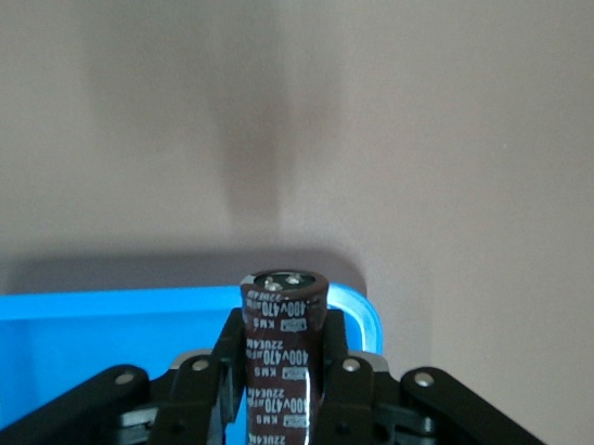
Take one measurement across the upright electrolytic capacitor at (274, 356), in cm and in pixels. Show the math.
Physical size ≈ 2.4 cm
Edge pixels: (245, 356), (321, 356)
Size in the image = 321 − 245 = 76 px
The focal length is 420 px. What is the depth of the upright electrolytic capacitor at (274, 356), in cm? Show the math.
Depth = focal length × physical size / size in the image = 420 × 2.4 / 76 = 13.3 cm
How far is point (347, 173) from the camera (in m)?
0.26
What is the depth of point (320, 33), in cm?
24.1
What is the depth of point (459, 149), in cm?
26.2
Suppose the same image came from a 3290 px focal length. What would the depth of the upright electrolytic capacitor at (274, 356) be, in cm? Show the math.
Depth = focal length × physical size / size in the image = 3290 × 2.4 / 76 = 103.9 cm
